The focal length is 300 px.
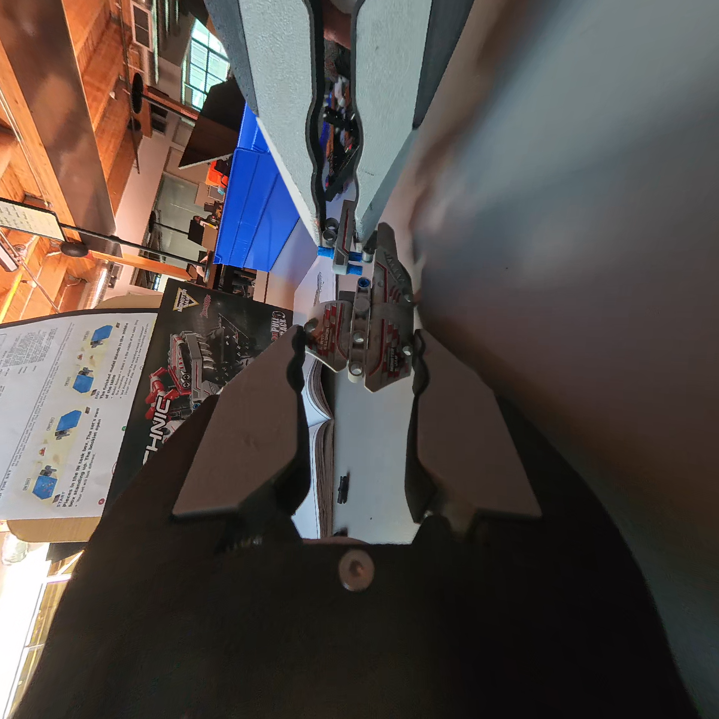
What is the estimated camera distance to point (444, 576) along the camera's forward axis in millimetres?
49

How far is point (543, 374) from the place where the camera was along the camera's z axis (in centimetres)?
9.8

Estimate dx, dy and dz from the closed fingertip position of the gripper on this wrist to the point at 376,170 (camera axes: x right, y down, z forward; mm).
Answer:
(8, -69, -18)

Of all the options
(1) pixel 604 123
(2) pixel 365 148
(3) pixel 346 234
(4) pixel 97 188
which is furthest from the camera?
(4) pixel 97 188

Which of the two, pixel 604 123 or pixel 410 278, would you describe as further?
pixel 410 278

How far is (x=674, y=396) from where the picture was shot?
2.78 inches

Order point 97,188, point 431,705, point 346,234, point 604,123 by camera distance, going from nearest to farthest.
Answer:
1. point 431,705
2. point 604,123
3. point 346,234
4. point 97,188

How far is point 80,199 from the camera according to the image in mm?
4752

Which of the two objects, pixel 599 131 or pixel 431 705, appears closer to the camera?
pixel 431 705

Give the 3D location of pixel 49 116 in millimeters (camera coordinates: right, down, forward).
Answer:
(-3793, -2974, 3688)

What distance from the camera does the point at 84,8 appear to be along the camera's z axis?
442.3cm

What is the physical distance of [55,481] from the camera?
1.207ft

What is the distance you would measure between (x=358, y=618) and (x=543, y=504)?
0.044 m

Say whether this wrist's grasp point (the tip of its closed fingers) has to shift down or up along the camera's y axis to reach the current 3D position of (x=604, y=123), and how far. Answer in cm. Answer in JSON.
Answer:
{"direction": "up", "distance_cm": 6.0}

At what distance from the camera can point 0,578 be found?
4.148 m

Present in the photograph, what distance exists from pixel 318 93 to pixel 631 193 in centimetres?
11.7

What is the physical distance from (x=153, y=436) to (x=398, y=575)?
0.959ft

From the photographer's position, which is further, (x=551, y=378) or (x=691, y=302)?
(x=551, y=378)

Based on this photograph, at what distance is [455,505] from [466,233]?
12.1cm

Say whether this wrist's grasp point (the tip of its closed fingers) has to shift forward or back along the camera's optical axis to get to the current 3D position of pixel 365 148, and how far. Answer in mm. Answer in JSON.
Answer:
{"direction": "back", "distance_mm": 24}

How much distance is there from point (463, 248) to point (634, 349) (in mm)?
82

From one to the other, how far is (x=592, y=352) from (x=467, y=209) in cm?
8.9

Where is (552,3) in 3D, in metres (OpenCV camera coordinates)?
(0.077, -0.142, 0.121)

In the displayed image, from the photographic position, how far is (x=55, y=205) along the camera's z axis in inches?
185.01

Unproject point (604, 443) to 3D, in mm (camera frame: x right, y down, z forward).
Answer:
(65, 22, 81)

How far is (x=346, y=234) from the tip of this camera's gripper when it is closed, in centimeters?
5.2

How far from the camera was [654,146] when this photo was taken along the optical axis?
0.272ft
